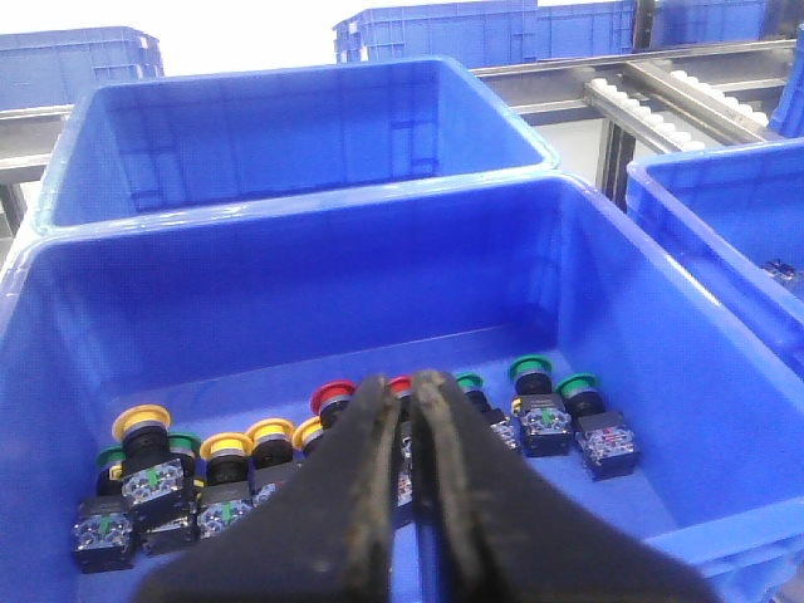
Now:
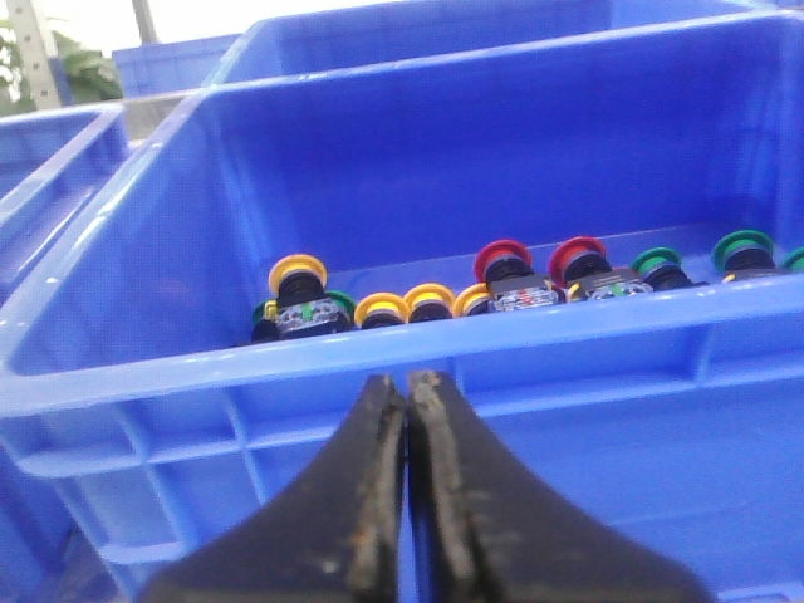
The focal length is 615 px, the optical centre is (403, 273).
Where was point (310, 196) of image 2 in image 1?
[152, 325]
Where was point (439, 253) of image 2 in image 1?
[281, 361]
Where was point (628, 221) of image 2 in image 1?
[446, 326]
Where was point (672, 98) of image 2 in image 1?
[478, 237]
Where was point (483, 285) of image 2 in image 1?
[320, 419]
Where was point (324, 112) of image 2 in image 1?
[164, 256]
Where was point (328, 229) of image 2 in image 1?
[171, 350]
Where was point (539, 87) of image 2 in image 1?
[367, 231]
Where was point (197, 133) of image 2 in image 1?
[31, 301]
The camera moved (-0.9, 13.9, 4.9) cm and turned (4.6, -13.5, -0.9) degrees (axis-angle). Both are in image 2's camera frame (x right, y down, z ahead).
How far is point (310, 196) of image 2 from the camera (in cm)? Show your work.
Same point in image 1: (152, 325)
Lens distortion: small
With the camera's turn undone = (152, 325) rotated by (-4.6, 13.5, 0.9) degrees = (306, 368)
Parallax in y = 368 − 196 = 172 px
Pixels from centre = 368 − 273 = 95 px
Depth = (focal length × move down − pixels from centre × move ahead) / parallax = (615 × 13.9 − 95 × 4.9) / 172 = (8548.5 − 465.5) / 172 = 8083 / 172 = 47.0 cm
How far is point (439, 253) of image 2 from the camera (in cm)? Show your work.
Same point in image 1: (281, 361)
Lens distortion: small
With the camera's turn undone = (281, 361) rotated by (-4.6, 13.5, 0.9) degrees = (425, 409)
Parallax in y = 409 − 253 = 156 px
Pixels from centre = 409 − 273 = 136 px
Depth = (focal length × move down − pixels from centre × move ahead) / parallax = (615 × 13.9 − 136 × 4.9) / 156 = (8548.5 − 666.4) / 156 = 7882.1 / 156 = 50.5 cm
